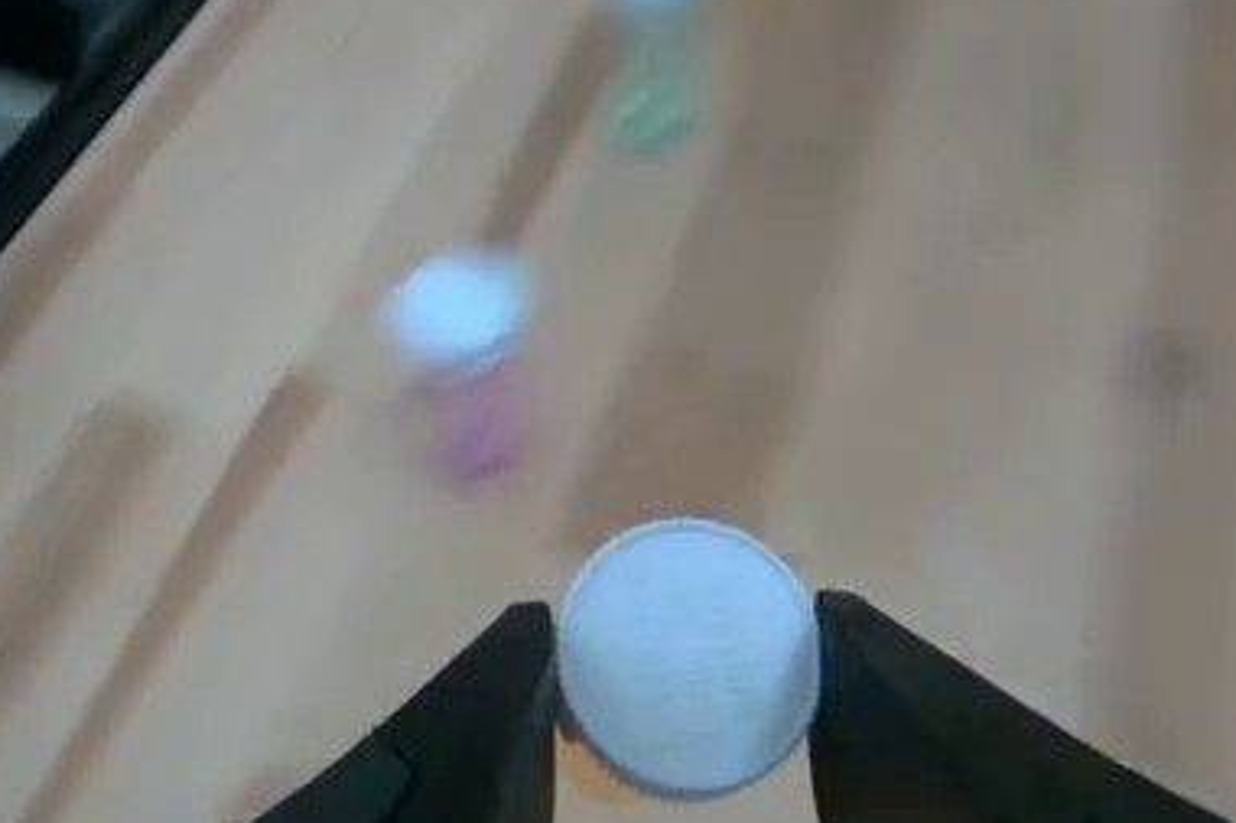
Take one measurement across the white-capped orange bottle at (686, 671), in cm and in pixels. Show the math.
Physical size ≈ 2.7 cm
Edge pixels: (686, 518), (686, 801)
Size in pixels = 801 − 518 = 283 px
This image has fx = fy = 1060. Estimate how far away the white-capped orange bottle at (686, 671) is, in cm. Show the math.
Distance from the camera = focal length × physical size / size in pixels = 1060 × 2.7 / 283 = 10.1 cm
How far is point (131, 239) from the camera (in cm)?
31.4
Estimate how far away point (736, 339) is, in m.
0.30
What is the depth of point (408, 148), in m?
0.33
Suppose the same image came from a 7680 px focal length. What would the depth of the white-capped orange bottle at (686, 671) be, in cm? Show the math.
Distance from the camera = focal length × physical size / size in pixels = 7680 × 2.7 / 283 = 73.3 cm
